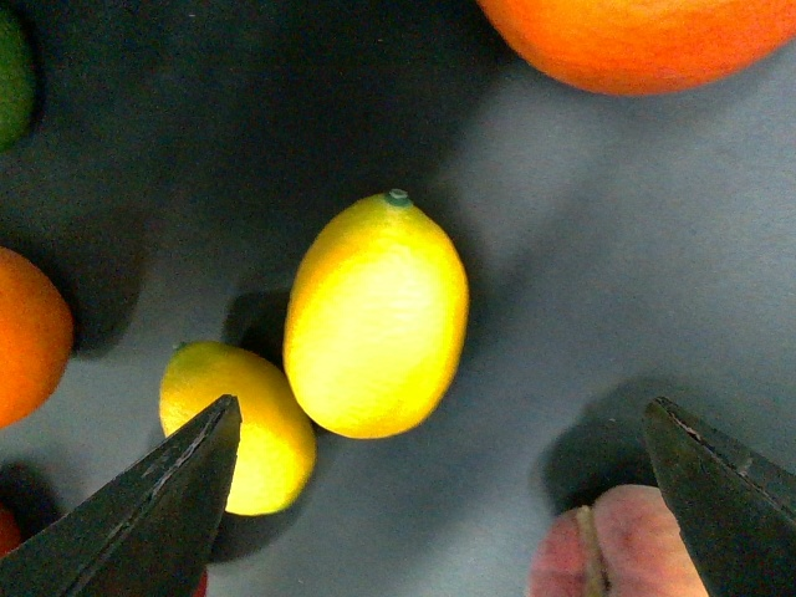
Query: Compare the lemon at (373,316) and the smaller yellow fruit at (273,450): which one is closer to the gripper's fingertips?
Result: The lemon.
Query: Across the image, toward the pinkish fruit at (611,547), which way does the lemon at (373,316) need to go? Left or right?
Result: Right.
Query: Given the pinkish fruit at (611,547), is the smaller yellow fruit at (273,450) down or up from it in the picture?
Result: Up.
